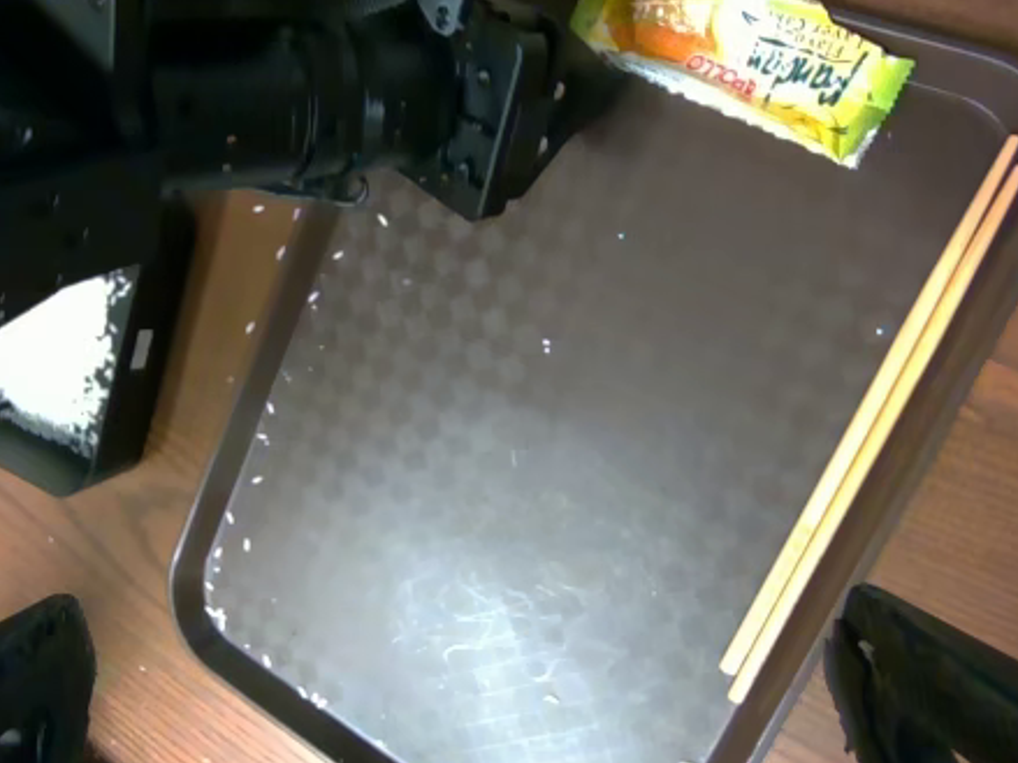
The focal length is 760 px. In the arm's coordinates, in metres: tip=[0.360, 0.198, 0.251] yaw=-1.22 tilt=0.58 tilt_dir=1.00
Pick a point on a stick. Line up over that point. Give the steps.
Stick: at (931, 293)
Where the gripper would land: (663, 472)
Offset right in the image ≈ 0.103 m
Offset up in the image ≈ 0.075 m
Image right, in the arm's axes = (cos(yaw), sin(yaw)) = (cos(-1.22), sin(-1.22)) = (0.344, -0.939)
Image up, in the arm's axes = (-sin(yaw), cos(yaw)) = (0.939, 0.344)
Move = offset right · image right + offset up · image up = 0.103 · (0.344, -0.939) + 0.075 · (0.939, 0.344) = (0.106, -0.071) m
Goal = tip + move = (0.360, 0.198) + (0.106, -0.071) = (0.466, 0.127) m
Distance to move = √(0.106² + (-0.071)²) = 0.128 m
Already lined up (within 0.02 m)? 0.128 ≥ 0.02, so no
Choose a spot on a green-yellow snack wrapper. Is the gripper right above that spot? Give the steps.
Green-yellow snack wrapper: at (724, 35)
Where the gripper would land: (663, 472)
Offset right in the image ≈ 0.027 m
Offset up in the image ≈ 0.183 m
Image right, in the arm's axes = (cos(yaw), sin(yaw)) = (cos(-1.22), sin(-1.22)) = (0.344, -0.939)
Image up, in the arm's axes = (-sin(yaw), cos(yaw)) = (0.939, 0.344)
Move = offset right · image right + offset up · image up = 0.027 · (0.344, -0.939) + 0.183 · (0.939, 0.344) = (0.181, 0.038) m
Goal = tip + move = (0.360, 0.198) + (0.181, 0.038) = (0.541, 0.236) m
Distance to move = √(0.181² + 0.038²) = 0.185 m
Lined up (within 0.02 m)? 0.185 ≥ 0.02, so no
